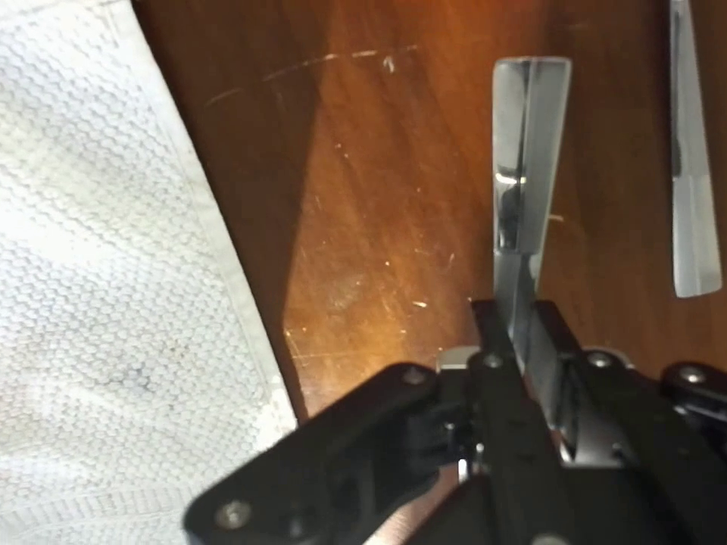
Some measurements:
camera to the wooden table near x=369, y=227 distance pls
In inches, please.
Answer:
The wooden table near x=369, y=227 sits 8.0 in from the camera.
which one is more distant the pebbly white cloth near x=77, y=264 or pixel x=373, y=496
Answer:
Measured from the camera, the farther of the pebbly white cloth near x=77, y=264 and pixel x=373, y=496 is the pebbly white cloth near x=77, y=264.
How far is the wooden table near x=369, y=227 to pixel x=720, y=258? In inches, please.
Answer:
From the wooden table near x=369, y=227 to pixel x=720, y=258 it is 4.9 in.
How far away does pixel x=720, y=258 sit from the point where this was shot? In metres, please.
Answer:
The estimated depth of pixel x=720, y=258 from the camera is 0.186 m.
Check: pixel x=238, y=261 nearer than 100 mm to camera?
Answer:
No
